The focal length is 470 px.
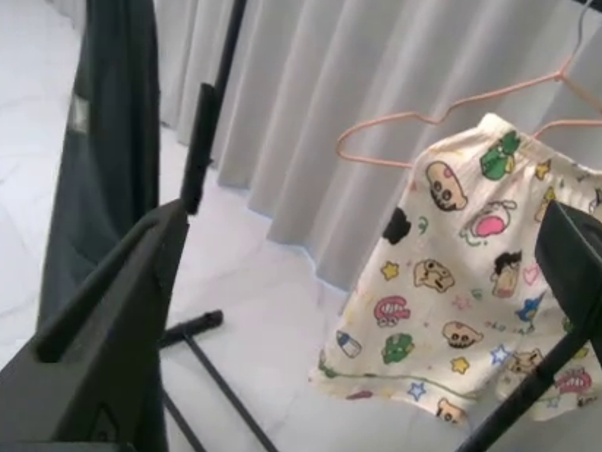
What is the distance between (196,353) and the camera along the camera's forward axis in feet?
4.27

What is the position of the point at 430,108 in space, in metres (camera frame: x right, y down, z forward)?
(0.354, -0.320, 1.277)

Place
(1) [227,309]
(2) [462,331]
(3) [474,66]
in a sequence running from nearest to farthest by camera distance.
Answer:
(2) [462,331], (3) [474,66], (1) [227,309]

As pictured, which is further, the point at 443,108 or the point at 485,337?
the point at 443,108

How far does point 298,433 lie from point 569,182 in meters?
0.98

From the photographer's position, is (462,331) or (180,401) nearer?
(462,331)

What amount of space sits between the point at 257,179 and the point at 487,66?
961mm

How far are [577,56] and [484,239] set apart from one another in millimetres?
742

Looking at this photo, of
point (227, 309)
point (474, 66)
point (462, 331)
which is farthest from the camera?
point (227, 309)

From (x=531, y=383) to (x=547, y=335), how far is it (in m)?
0.06

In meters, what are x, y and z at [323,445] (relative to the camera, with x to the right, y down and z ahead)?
(0.059, 0.560, 1.206)

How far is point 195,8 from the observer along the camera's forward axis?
72.25 inches

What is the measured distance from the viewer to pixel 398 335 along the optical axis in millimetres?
582

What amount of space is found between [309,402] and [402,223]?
0.93m

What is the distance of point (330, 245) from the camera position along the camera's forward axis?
164.3cm

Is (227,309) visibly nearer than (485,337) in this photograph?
No

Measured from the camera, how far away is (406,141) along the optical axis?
1358mm

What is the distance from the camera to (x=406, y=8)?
1278mm

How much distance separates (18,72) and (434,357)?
7.458 feet

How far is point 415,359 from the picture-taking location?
605 millimetres

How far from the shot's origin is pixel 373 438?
126.3cm

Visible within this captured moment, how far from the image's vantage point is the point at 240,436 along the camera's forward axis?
116.0 cm

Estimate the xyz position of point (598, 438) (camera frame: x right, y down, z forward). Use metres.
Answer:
(0.733, 0.523, 1.116)
